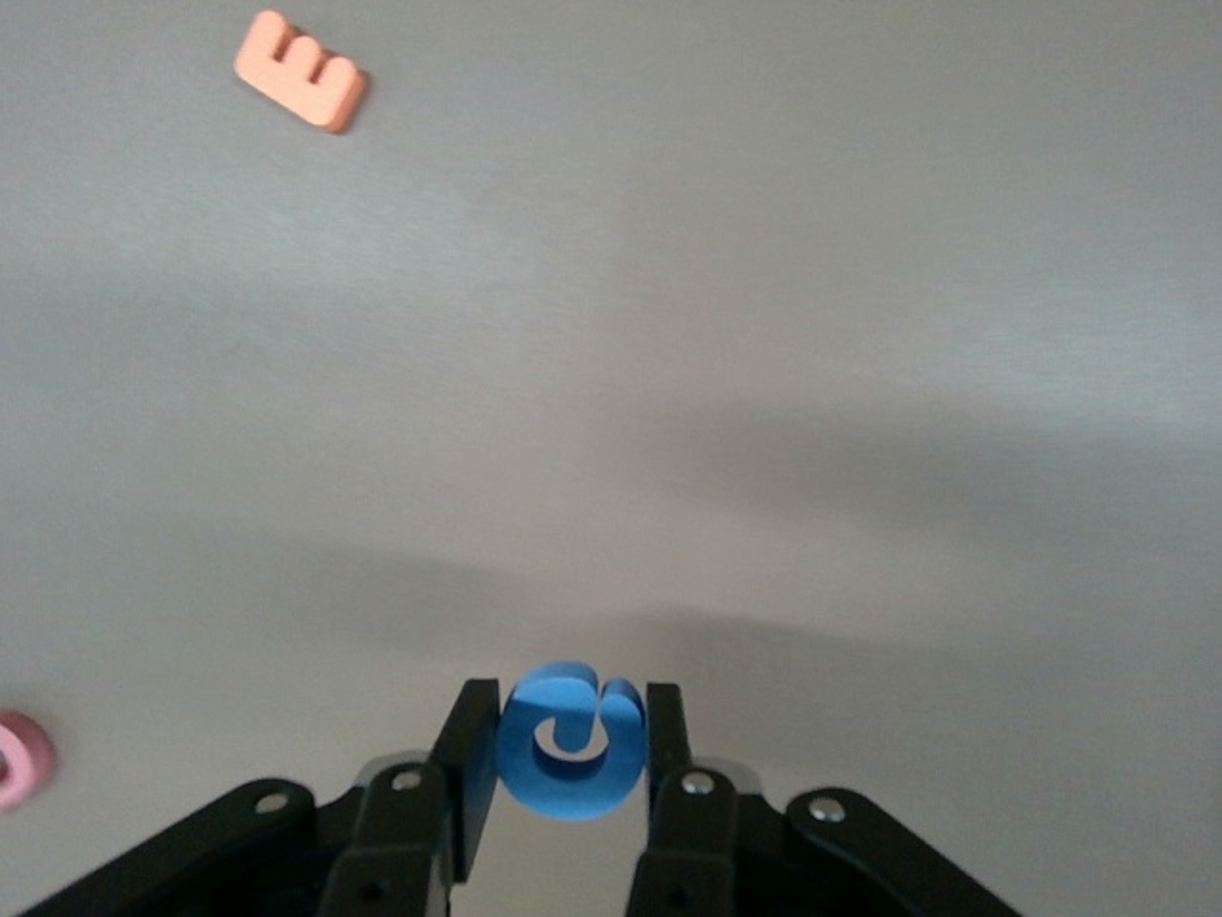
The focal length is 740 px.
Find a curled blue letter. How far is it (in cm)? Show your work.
Position in the image: (569, 791)
Edge pixels: (570, 663), (570, 820)
Size in the image = 820 - 663 = 157 px
Real size ≈ 3.2 cm
Distance = focal length * real size / size in the image = 740 * 3.2 / 157 = 15.1 cm
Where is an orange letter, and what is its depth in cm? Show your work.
Position in the image: (277, 62)
Edge pixels: (247, 38), (355, 107)
Size in the image = sqrt((355 - 247)^2 + (107 - 38)^2) = 128 px
Real size ≈ 3.4 cm
Distance = focal length * real size / size in the image = 740 * 3.4 / 128 = 19.7 cm
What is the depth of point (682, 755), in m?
0.130
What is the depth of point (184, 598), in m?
0.242
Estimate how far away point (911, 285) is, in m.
0.212
